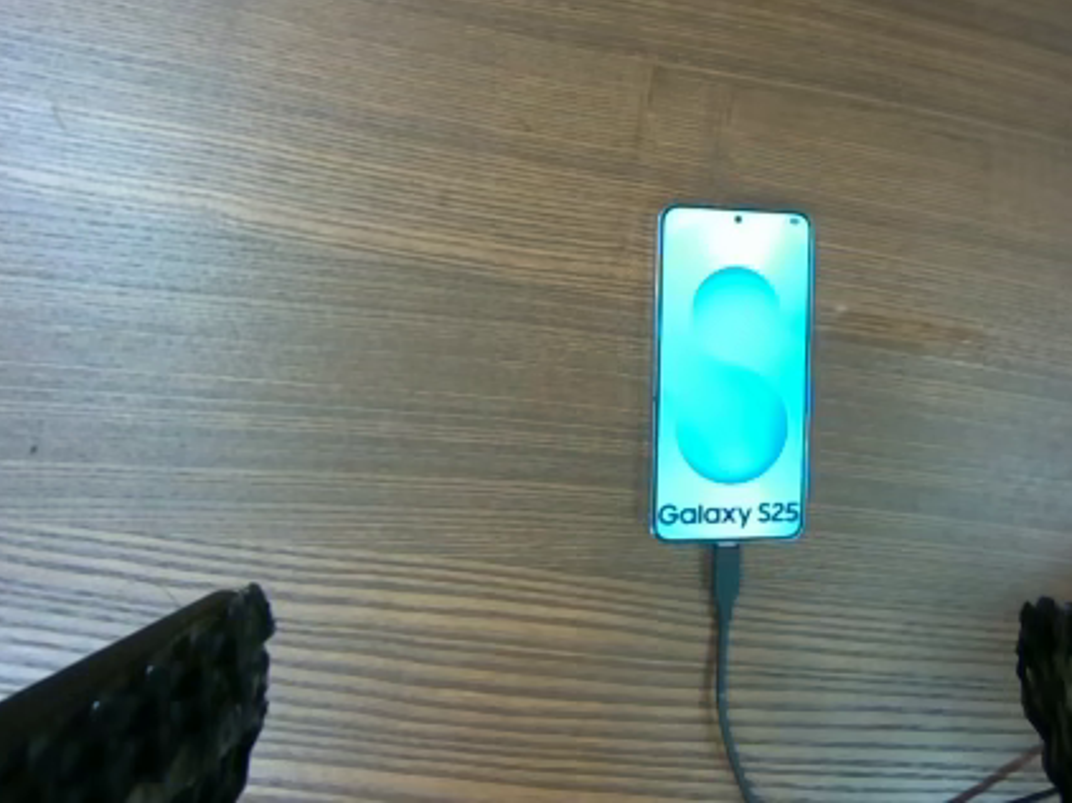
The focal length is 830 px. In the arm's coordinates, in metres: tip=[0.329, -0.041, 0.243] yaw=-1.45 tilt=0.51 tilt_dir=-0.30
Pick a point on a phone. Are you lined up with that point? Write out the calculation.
Phone: pixel (735, 252)
Spot straight below the gripper: (521, 427)
Error right in the picture ≈ 0.091 m
Error up in the picture ≈ 0.075 m
Picture right, in the arm's axes = (cos(yaw), sin(yaw)) = (cos(-1.45), sin(-1.45)) = (0.121, -0.993)
Picture up, in the arm's axes = (-sin(yaw), cos(yaw)) = (0.993, 0.121)
Move = error right · picture right + error up · picture up = 0.091 · (0.121, -0.993) + 0.075 · (0.993, 0.121) = (0.085, -0.081) m
Target = tip + move = (0.329, -0.041) + (0.085, -0.081) = (0.414, -0.122) m
Length of the move = √(0.085² + (-0.081)²) = 0.117 m
Lined up (within 0.02 m)? 0.117 ≥ 0.02, so no
